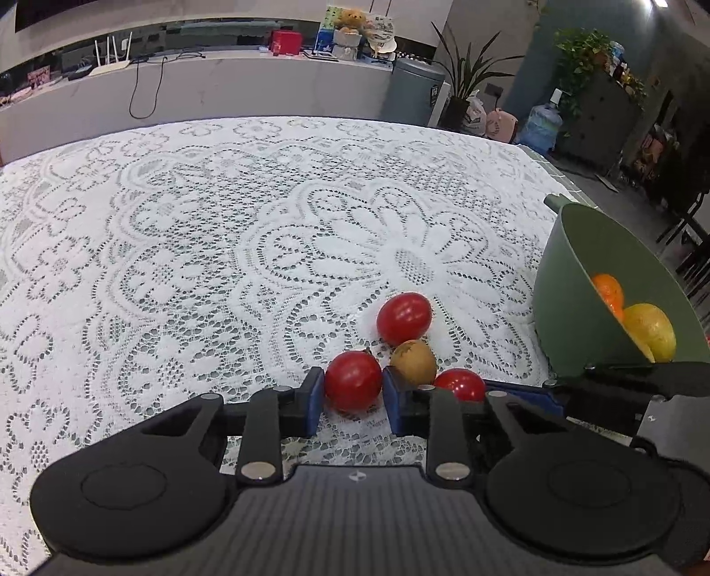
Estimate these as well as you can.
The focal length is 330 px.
Query: How far away does the red cherry tomato at 353,381 sit from the point where this was shot?
Result: 147 mm
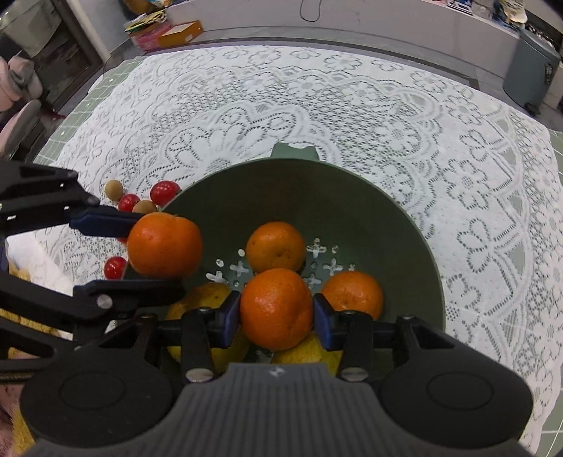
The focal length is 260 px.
Query: How far away does the point at 212,52 sit from the point where this was shot?
Result: 437 mm
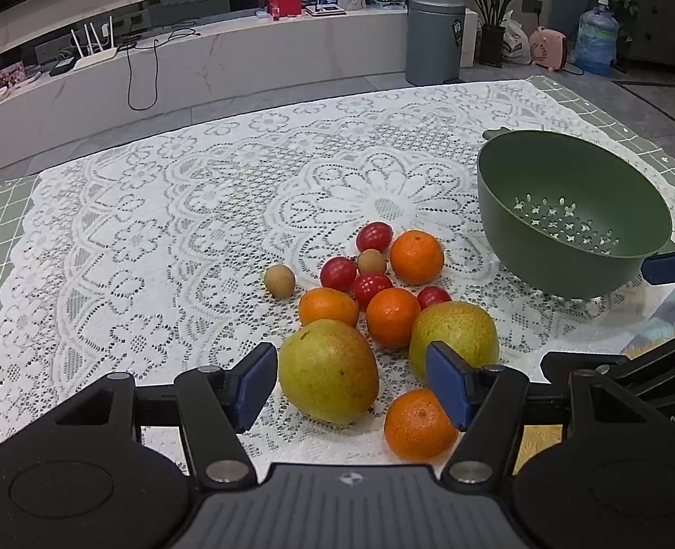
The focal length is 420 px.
Query: How far away does the orange at 418,426 sit from the point where this was shot?
Result: 234 mm
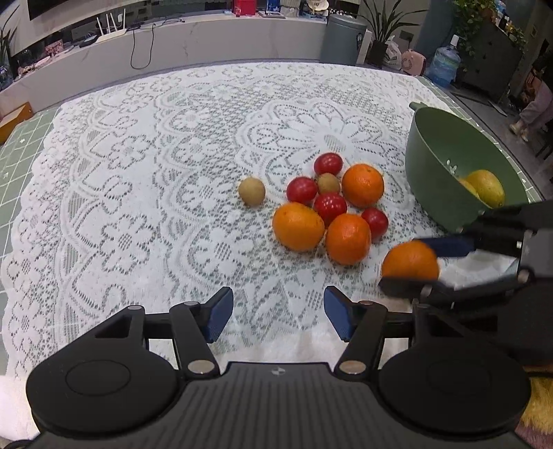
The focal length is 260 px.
Query: How far away does the point at 450,115 sit from the point where this was shot?
Result: 289 mm
